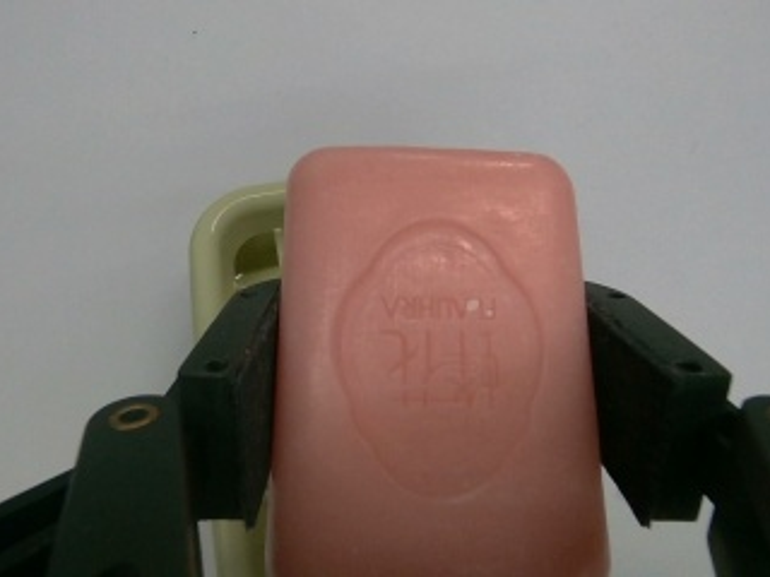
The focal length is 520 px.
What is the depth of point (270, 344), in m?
0.08
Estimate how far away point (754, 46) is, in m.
0.23
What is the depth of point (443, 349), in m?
0.08
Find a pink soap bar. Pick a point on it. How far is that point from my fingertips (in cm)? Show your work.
Where the fingertips would meet: pixel (415, 323), depth ~ 11.4 cm
Pink soap bar: pixel (436, 462), depth ~ 7.5 cm
Ahead = object depth - fingertip depth = 7.5 - 11.4 = -3.9 cm
Right of the fingertips ~ 0.0 cm
Down from the fingertips ~ 1.8 cm
Straight-line distance = sqrt(ahead**2 + right**2 + down**2) = sqrt((-3.9)**2 + 0.0**2 + 1.8**2) = 4.3 cm
